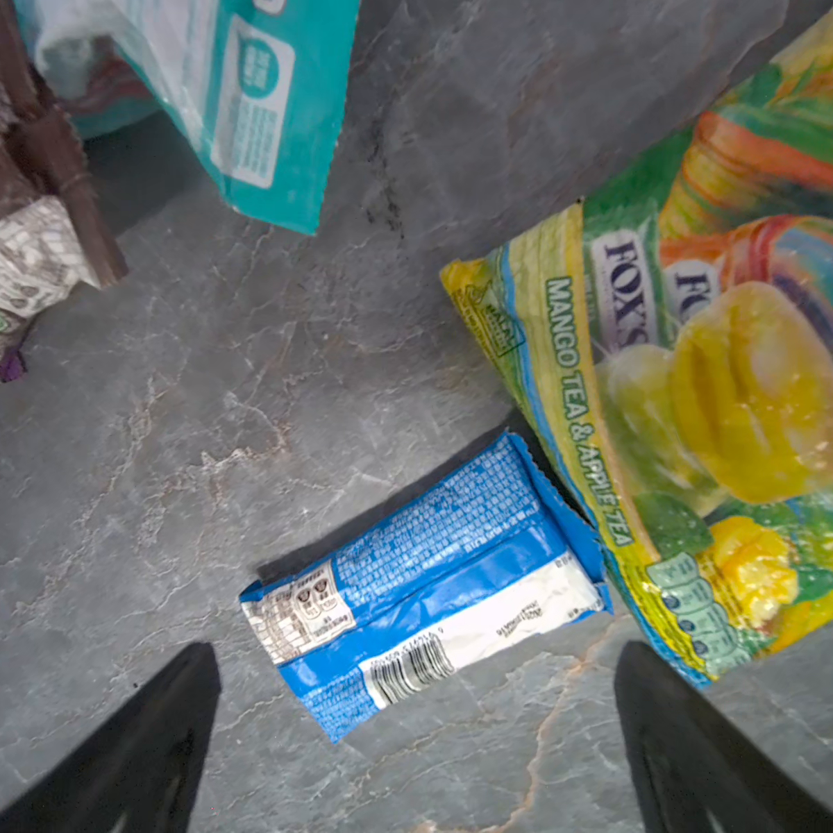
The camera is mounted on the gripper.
What advance is still needed to bring the fingertips level with the green packet at column 777, row 339, in cm? Answer in JSON.
=> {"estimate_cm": 3.4}
What's the approach-axis offset to the teal packet at column 244, row 64 from the fingertips, in cm? Answer in JSON.
=> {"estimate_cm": 5.9}
Relative to the TCP, is the teal packet at column 244, row 64 off to the right? Answer in JSON.
=> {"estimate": false}
In this wrist-cam shot, is the blue packet at column 475, row 570 on the left or the right side of the fingers? Answer in JSON.
=> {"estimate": "right"}
Along the gripper's forward direction, how far do the fingertips have left to the blue packet at column 475, row 570, in cm? Answer in JSON.
=> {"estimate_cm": 4.6}
From the end effector's own viewpoint, up or down to point at the teal packet at column 244, row 64? Answer in JSON.
=> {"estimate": "up"}
